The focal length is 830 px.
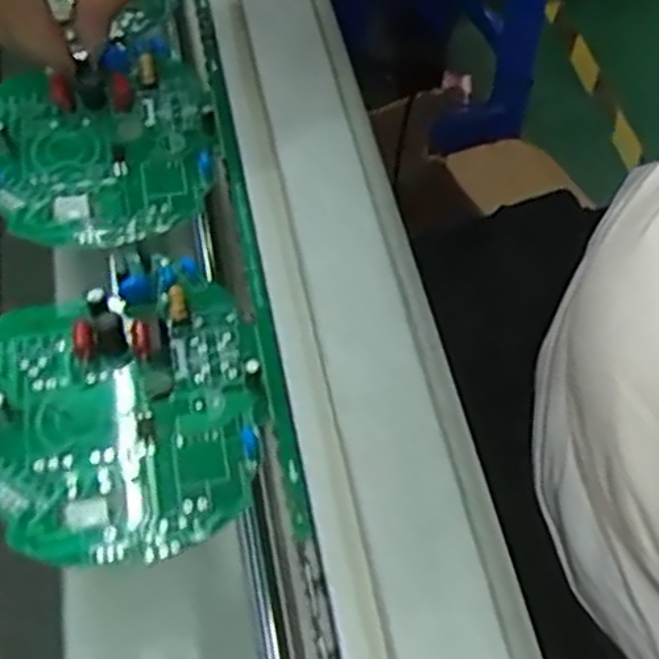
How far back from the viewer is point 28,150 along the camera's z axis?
0.285 meters

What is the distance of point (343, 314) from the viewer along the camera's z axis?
0.253 metres

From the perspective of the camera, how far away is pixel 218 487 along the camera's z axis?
23.2 cm

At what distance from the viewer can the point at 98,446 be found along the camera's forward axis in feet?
0.774

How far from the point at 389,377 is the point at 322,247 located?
53 millimetres

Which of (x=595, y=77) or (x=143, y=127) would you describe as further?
(x=595, y=77)

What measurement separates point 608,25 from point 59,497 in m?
1.420

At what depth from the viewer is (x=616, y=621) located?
0.348m

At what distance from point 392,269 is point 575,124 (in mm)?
1218

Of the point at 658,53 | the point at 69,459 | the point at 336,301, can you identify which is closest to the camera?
the point at 69,459

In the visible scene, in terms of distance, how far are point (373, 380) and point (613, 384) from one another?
0.116 metres

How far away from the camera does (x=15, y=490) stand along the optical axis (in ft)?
0.742

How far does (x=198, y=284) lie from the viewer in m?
0.266

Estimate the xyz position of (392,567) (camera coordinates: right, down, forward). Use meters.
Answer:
(0.016, 0.061, 0.212)

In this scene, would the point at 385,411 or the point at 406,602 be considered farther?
the point at 385,411

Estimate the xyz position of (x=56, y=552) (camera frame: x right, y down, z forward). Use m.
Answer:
(-0.072, 0.059, 0.220)

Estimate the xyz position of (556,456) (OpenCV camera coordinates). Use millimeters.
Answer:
(101, 56, 368)

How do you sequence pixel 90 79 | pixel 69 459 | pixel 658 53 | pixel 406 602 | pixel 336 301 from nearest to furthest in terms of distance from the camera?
pixel 406 602, pixel 69 459, pixel 336 301, pixel 90 79, pixel 658 53

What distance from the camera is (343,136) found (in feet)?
0.942

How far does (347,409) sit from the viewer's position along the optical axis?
0.232m

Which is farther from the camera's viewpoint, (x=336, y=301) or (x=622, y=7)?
(x=622, y=7)

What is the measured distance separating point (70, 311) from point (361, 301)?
3.53 inches

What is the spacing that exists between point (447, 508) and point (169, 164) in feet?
0.508
